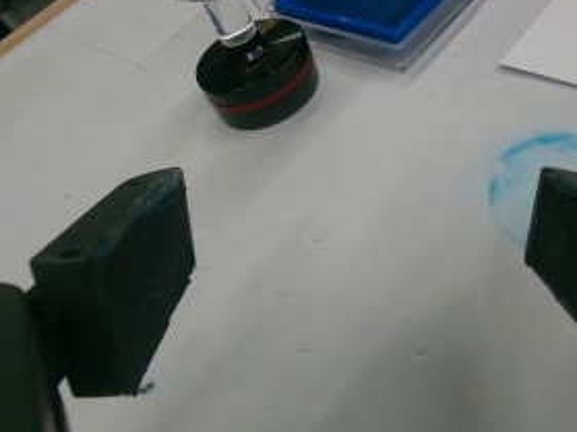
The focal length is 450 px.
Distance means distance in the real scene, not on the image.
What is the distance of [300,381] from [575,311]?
0.079 meters

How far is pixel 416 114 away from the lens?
0.176 meters

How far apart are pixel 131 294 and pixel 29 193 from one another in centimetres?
19.5

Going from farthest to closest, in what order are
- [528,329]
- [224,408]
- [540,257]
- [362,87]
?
[362,87] > [224,408] > [528,329] > [540,257]

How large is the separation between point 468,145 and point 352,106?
5.5 cm

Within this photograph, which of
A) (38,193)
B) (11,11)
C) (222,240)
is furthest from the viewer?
(11,11)

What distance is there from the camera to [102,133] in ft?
0.827

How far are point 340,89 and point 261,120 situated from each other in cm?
3.8

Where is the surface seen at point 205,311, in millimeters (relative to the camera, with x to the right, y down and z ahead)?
(-28, 33, 160)

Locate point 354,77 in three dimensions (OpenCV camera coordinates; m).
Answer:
(0.031, -0.063, 0.204)

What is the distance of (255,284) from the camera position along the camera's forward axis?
6.24 inches

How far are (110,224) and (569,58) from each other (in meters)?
0.174

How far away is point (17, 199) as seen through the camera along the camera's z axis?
242mm

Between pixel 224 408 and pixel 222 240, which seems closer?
pixel 224 408

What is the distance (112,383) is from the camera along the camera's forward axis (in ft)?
0.246

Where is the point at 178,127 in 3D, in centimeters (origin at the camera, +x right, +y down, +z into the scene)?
(-5.3, -4.4, 23.0)

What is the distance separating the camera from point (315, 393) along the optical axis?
129mm

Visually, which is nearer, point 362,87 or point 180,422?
point 180,422

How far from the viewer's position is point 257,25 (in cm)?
20.6

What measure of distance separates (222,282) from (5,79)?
0.274m

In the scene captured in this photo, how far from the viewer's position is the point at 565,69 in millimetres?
162

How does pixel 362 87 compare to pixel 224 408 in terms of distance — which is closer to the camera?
pixel 224 408

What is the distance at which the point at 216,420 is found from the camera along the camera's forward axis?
0.446 ft
